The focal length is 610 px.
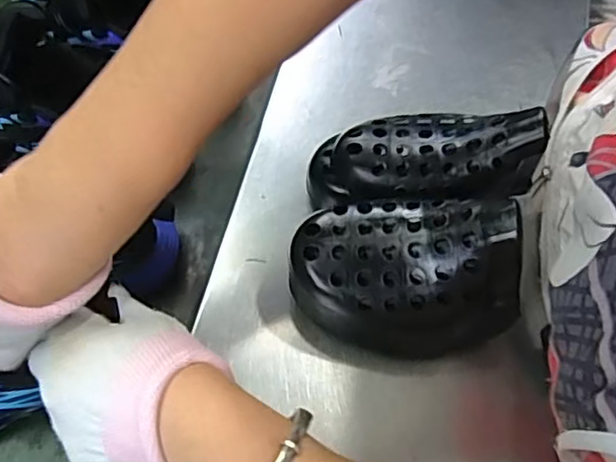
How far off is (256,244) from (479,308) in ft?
0.500

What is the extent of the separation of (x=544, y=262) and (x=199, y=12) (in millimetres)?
275

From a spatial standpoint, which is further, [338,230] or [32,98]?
[32,98]

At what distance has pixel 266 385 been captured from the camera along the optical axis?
1.246ft

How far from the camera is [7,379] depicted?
1.048 feet

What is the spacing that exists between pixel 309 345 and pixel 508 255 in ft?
0.450

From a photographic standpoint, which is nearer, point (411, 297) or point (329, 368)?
point (411, 297)

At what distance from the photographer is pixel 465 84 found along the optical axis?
48.8cm

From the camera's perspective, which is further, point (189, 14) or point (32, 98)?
point (32, 98)

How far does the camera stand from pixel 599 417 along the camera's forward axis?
23.0cm

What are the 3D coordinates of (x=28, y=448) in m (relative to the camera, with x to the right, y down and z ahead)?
(-0.174, 0.135, 0.373)

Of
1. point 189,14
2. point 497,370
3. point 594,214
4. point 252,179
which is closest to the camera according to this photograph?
point 189,14

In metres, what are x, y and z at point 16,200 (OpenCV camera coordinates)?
(-0.119, -0.012, 0.245)

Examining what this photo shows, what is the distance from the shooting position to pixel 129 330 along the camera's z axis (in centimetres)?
29.5

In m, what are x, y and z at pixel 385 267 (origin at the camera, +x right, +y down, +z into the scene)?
(0.043, 0.020, 0.338)

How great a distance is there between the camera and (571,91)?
44.1 cm

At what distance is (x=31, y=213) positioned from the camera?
24.6cm

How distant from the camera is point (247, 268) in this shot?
0.402 m

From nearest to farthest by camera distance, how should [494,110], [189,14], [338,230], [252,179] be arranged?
[189,14] → [338,230] → [252,179] → [494,110]

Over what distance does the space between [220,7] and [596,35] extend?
13.94 inches

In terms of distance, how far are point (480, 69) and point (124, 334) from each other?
356 mm

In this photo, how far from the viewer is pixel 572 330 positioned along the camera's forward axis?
10.91 inches

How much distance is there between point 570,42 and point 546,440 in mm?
315
